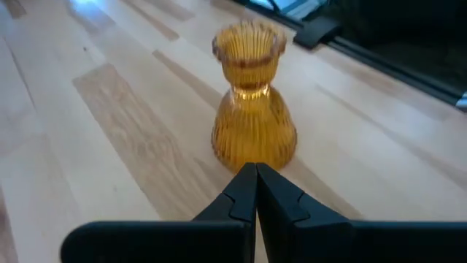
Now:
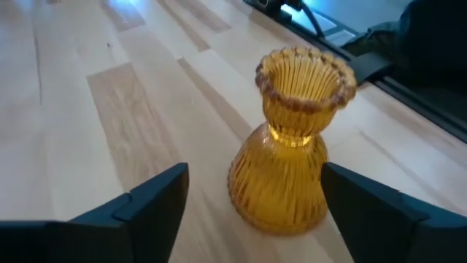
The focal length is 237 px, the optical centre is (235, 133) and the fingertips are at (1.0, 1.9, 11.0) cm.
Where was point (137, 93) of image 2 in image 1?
[122, 87]
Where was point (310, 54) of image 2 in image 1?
[252, 23]
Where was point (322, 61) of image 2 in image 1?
[260, 27]
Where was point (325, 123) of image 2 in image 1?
[272, 74]
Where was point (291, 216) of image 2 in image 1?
[264, 158]
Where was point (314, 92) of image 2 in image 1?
[257, 51]
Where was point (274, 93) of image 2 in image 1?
[226, 58]
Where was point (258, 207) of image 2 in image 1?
[237, 157]
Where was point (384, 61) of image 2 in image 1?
[333, 22]
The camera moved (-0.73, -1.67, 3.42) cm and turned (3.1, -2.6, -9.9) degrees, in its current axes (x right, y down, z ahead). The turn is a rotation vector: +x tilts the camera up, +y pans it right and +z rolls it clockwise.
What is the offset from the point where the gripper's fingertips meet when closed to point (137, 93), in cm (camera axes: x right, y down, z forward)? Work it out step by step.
Match in image 1: (122, 87)
Lens distortion: small
With the camera's turn undone = (122, 87) rotated by (-3.1, 2.6, 9.9) degrees = (144, 84)
Parallax in y = 84 − 93 = -9 px, too small to triangulate
Depth by eye ≈ 23.9 cm
Right of the camera = (x − centre x) × depth ÷ focal length = (137 − 235) × 23.9 ÷ 237 = -9.9 cm
Down from the camera = (y − centre y) × depth ÷ focal length = (93 − 133) × 23.9 ÷ 237 = -4.0 cm
From the fingertips = (right, down, depth) − fingertips = (-9.9, -4.0, 23.9) − (1.0, 1.9, 11.0) = (-10.9, -5.9, 12.9) cm
Between the fingers? no
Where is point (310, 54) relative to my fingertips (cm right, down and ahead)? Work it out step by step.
Match in image 1: (252, 23)
Lens distortion: small
With the camera's turn undone = (252, 23) rotated by (-3.1, 2.6, 9.9) degrees = (280, 43)
Parallax in x = 280 − 310 = -30 px
Pixels from centre = 280 − 235 = 45 px
Depth = (focal length × move right − pixels from centre × move ahead) ÷ parallax = (237 × (-0.73) − 45 × 3.42) ÷ (-30) = (-173.01 − 153.9) ÷ (-30) = -326.91 ÷ (-30) = 10.9 cm
Right of the camera = (x − centre x) × depth ÷ focal length = (310 − 235) × 10.9 ÷ 237 = 3.4 cm
Down from the camera = (y − centre y) × depth ÷ focal length = (54 − 133) × 10.9 ÷ 237 = -3.6 cm
From the fingertips = (right, down, depth) − fingertips = (3.4, -3.6, 10.9) − (1.0, 1.9, 11.0) = (2.4, -5.5, -0.1) cm
Between the fingers? no
